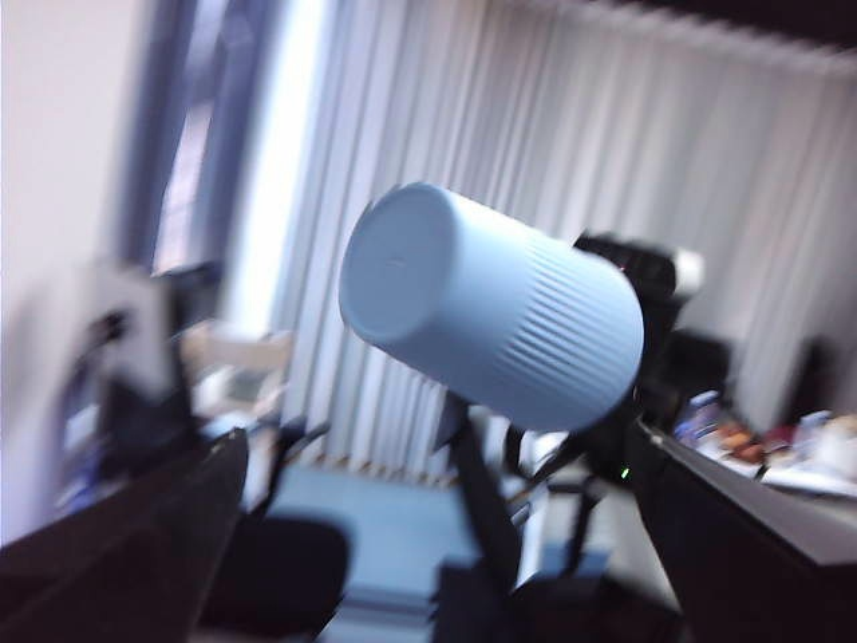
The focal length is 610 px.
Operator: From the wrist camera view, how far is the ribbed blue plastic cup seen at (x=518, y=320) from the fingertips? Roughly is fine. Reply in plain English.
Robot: About 0.11 m.
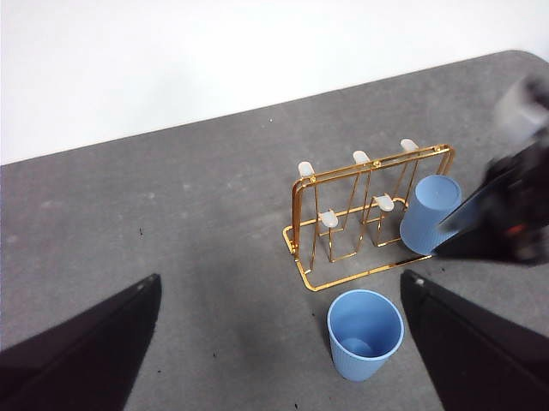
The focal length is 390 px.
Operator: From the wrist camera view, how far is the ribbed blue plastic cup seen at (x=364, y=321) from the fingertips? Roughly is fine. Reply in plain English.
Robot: About 0.40 m.
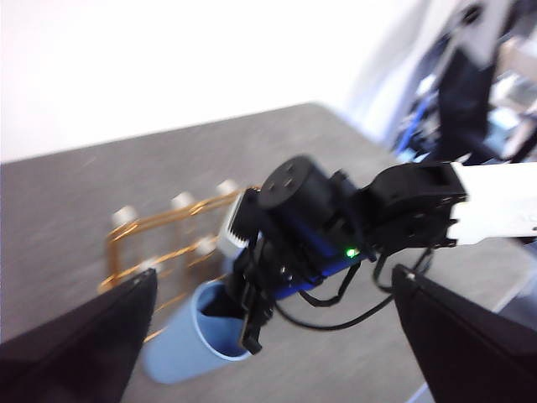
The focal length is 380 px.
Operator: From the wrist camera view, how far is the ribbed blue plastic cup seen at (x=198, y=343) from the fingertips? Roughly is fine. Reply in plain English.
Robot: About 0.30 m.
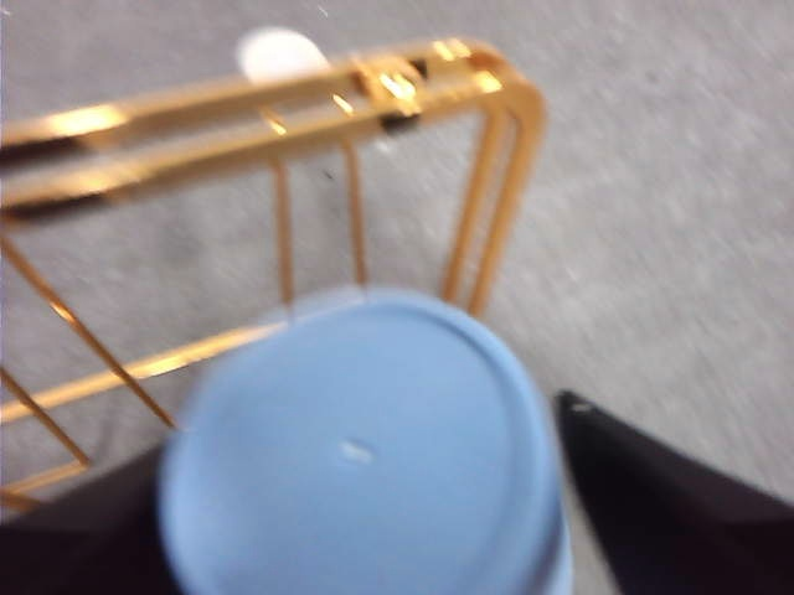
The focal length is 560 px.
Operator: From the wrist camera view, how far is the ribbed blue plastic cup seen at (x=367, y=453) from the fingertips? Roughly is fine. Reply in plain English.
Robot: About 0.05 m.
